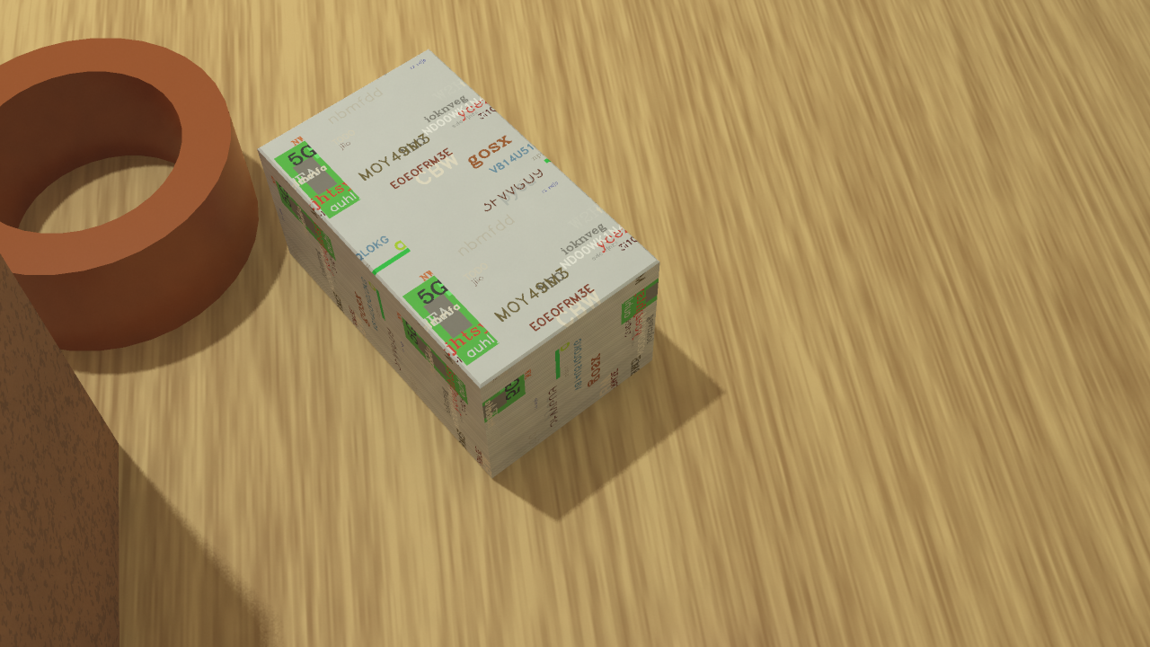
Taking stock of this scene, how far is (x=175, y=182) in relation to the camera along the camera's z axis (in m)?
0.466

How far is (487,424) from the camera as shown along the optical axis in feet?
1.389

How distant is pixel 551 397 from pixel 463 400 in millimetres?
32

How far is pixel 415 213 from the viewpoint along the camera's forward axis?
0.440 m

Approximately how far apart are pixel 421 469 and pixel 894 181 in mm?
220

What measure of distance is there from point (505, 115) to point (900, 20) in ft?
0.585

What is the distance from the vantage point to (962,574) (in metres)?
0.434

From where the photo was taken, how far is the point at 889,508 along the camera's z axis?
448 millimetres

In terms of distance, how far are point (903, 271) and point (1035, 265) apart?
0.050 metres

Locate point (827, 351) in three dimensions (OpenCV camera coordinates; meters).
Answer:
(0.092, 0.010, 0.482)

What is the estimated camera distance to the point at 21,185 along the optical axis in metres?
0.513

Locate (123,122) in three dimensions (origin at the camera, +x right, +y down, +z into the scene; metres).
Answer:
(-0.177, -0.079, 0.519)

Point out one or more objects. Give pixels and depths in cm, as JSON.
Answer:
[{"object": "box", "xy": [464, 257], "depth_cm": 43.0}]

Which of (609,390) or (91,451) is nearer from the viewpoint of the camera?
(91,451)

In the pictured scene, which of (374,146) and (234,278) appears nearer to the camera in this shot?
(374,146)

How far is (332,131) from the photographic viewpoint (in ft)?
1.509

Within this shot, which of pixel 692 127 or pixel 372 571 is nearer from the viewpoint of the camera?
pixel 372 571

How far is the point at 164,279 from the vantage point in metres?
0.467
